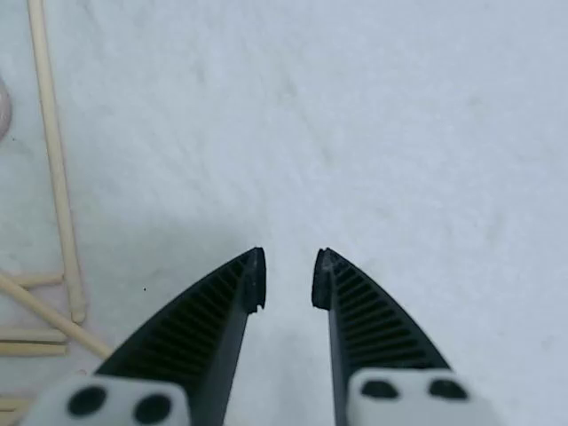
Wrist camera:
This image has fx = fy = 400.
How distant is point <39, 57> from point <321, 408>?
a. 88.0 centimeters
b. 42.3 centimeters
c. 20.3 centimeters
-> c.
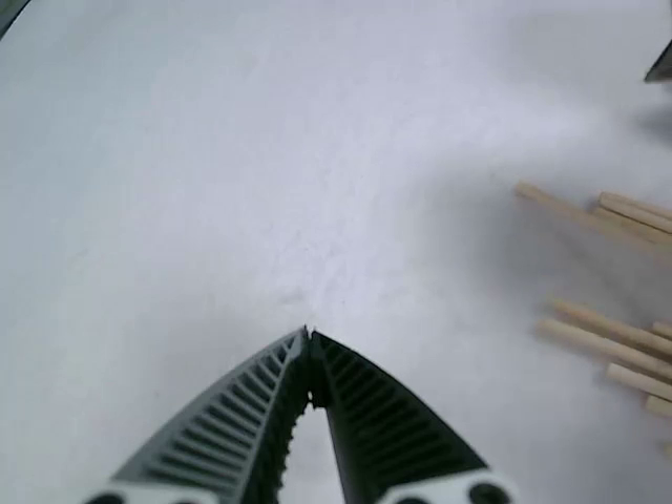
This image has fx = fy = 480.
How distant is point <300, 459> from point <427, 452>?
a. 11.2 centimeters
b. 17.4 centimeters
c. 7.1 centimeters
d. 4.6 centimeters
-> a.
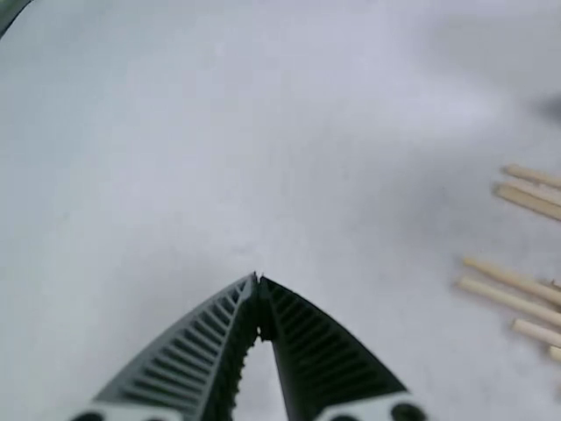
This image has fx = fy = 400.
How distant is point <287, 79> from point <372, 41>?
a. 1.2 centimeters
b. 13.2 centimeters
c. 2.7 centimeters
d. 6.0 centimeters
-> d.
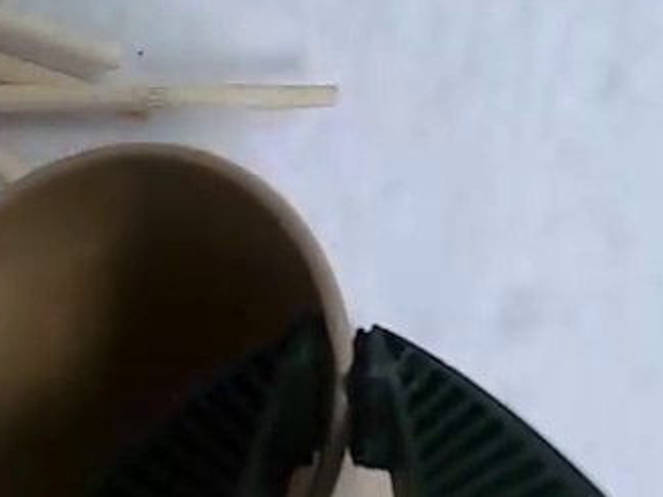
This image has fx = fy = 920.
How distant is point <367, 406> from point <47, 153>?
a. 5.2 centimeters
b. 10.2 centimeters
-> b.
